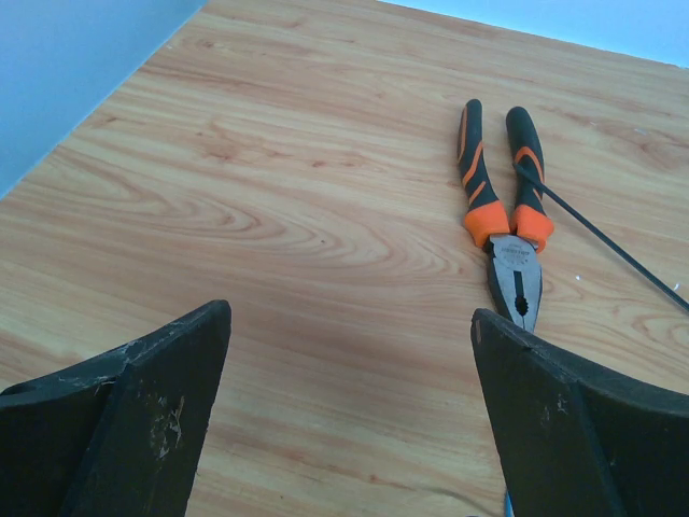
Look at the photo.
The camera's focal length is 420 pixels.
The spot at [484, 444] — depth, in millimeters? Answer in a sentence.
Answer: The spot at [484, 444] sits 200 mm from the camera.
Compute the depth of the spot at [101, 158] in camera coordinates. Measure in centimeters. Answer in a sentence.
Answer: The distance between the lens and the spot at [101, 158] is 28.8 cm.
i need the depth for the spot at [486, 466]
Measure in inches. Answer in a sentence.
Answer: In this image, the depth of the spot at [486, 466] is roughly 7.6 in.
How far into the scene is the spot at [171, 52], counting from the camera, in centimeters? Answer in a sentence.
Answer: Measured from the camera, the spot at [171, 52] is 36.9 cm away.
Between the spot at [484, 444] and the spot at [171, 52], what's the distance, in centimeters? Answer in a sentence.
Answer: The Euclidean distance from the spot at [484, 444] to the spot at [171, 52] measures 39.1 cm.
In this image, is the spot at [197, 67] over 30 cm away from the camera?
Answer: yes
